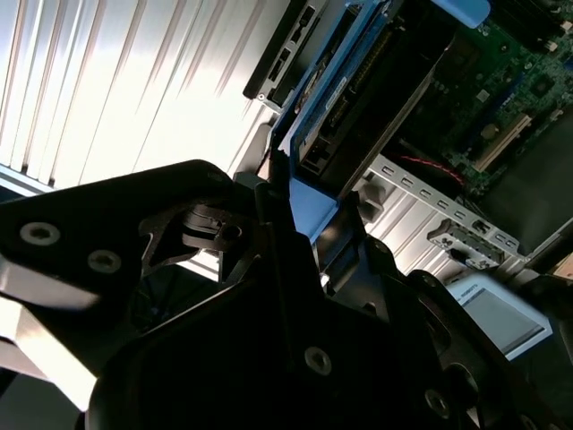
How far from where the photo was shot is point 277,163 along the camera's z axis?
5.56 inches

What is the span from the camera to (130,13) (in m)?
0.404

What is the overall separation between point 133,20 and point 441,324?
0.455 meters

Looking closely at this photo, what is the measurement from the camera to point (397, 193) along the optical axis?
0.518 meters

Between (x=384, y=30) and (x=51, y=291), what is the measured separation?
129 millimetres

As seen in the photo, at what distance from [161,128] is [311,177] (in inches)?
15.17

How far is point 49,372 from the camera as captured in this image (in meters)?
0.066

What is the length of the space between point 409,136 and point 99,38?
398mm

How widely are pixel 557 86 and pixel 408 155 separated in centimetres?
26.0

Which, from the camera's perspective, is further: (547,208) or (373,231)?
(373,231)

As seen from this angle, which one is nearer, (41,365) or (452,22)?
(41,365)

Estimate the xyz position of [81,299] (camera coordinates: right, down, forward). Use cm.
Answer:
(-3.7, 1.6, 6.3)

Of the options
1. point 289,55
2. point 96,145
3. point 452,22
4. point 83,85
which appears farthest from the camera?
point 96,145

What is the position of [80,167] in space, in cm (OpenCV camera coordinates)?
(-29.3, -6.5, 50.3)

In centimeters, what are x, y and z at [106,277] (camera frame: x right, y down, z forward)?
(-3.3, 1.2, 6.6)

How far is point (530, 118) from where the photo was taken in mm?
428

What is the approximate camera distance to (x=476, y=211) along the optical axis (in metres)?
0.365

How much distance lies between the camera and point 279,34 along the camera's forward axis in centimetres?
26.4

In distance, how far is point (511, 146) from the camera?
1.495 ft

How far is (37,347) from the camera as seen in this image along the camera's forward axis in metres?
0.066

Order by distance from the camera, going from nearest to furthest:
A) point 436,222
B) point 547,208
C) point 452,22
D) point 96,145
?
point 452,22, point 547,208, point 96,145, point 436,222

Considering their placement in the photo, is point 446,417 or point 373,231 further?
point 373,231
